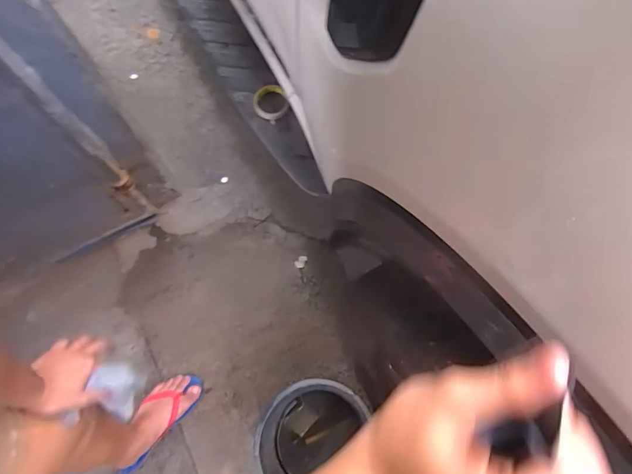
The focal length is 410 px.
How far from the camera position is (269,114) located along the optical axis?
103.2 centimetres

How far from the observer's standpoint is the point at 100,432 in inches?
33.30

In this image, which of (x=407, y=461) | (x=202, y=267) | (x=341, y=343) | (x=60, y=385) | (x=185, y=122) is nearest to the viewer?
(x=407, y=461)

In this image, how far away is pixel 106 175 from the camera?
110.1 cm

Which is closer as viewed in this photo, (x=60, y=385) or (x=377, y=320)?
(x=60, y=385)

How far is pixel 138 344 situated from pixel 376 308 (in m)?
0.690

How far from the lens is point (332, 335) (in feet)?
3.921

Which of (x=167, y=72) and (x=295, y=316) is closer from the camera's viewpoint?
(x=295, y=316)

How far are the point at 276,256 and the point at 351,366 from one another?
16.02 inches

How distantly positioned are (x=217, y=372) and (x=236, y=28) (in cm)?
94.0

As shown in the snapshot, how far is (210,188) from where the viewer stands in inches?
55.10

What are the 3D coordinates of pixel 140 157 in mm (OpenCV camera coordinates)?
(-483, -219, 1177)

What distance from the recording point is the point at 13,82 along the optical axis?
0.792 metres

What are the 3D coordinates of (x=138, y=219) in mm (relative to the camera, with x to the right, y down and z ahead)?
(-533, -52, 1283)

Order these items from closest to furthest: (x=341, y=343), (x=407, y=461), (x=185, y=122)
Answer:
(x=407, y=461) < (x=341, y=343) < (x=185, y=122)

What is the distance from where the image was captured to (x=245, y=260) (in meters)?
1.318

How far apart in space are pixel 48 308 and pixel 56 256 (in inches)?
5.87

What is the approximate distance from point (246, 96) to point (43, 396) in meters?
0.754

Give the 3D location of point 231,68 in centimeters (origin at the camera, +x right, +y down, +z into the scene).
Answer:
(-21.6, -43.6, 108.5)

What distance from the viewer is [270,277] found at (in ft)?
4.248

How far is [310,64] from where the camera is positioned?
66.4 cm

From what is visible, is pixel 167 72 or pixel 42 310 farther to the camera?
pixel 167 72

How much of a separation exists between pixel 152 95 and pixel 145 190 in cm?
40.5
